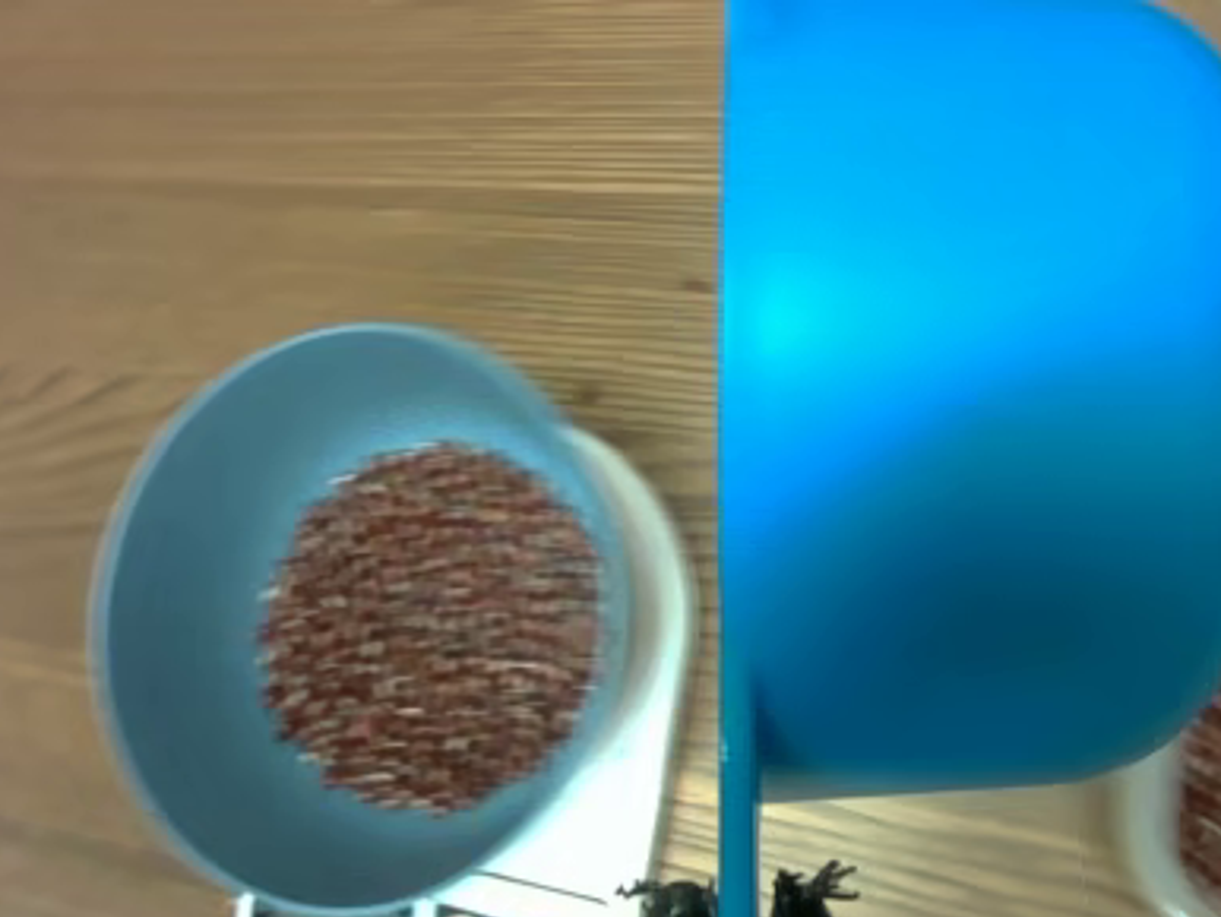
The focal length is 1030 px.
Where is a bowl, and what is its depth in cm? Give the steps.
Pixel: (355, 393)
Endpoints: (222, 376), (484, 856)
Size in pixels = sqrt((484 - 222)**2 + (856 - 376)**2) = 547 px
Physical size ~ 16.2 cm
Depth = focal length * physical size / size in pixels = 1030 * 16.2 / 547 = 30.5 cm
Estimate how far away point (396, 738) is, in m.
0.33
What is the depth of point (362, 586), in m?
0.34
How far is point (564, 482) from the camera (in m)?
0.33
